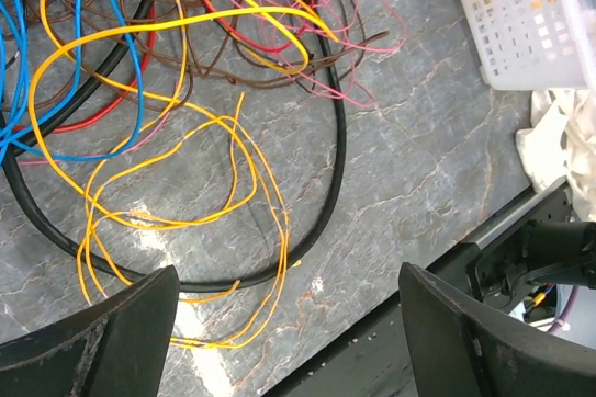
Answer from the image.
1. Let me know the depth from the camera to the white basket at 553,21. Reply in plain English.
It's roughly 325 millimeters from the lens.
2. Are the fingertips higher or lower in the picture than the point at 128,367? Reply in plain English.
The fingertips are higher in the picture.
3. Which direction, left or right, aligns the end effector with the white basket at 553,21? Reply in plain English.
right
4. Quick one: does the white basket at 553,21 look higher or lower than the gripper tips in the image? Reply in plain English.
In the image, the white basket at 553,21 appears higher than the gripper tips.
